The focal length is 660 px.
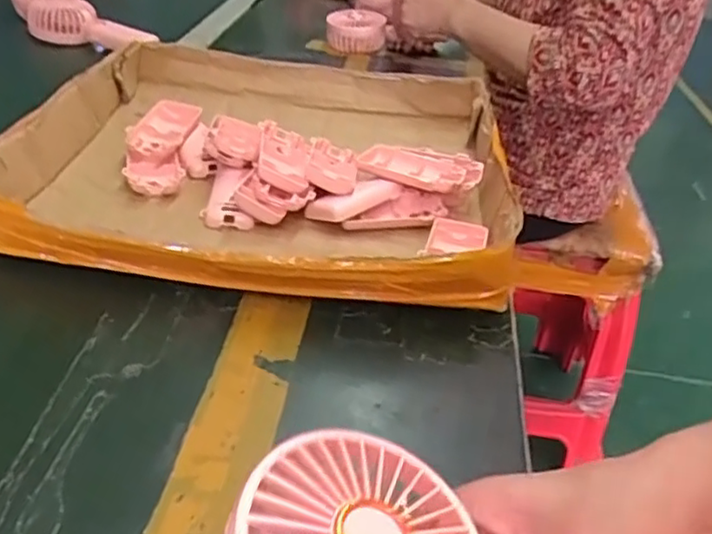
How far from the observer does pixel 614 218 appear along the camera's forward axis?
104.0 cm

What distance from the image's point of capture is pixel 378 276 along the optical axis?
1.456 ft

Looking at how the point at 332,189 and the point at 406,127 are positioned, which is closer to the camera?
the point at 332,189

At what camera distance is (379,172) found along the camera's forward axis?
585 mm

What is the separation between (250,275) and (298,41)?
793 millimetres

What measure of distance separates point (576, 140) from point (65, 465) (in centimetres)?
75.0

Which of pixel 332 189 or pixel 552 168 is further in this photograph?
pixel 552 168

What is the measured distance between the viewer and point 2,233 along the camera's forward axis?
0.45m

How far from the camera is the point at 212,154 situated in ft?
1.93

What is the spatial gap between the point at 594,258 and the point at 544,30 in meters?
0.38

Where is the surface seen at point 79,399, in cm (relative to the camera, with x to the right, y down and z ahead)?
(-16.4, 7.9, 38.6)

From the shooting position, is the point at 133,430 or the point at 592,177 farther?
the point at 592,177

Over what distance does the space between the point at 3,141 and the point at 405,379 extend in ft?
1.14

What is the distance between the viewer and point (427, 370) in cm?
43.9

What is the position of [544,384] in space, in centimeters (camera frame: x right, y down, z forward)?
(39.5, 24.6, 138.8)

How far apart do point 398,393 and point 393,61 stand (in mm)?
645

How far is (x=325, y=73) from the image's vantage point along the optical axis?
0.71 m

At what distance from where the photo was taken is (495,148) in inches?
23.90

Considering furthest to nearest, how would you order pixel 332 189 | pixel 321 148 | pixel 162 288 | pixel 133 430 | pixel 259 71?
pixel 259 71 → pixel 321 148 → pixel 332 189 → pixel 162 288 → pixel 133 430

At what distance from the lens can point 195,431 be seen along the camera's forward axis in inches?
14.67

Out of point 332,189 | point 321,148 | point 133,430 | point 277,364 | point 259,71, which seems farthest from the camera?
point 259,71

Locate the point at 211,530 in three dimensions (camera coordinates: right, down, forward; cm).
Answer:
(-7.2, 13.2, 32.7)

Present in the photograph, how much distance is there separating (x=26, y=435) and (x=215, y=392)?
0.11 meters
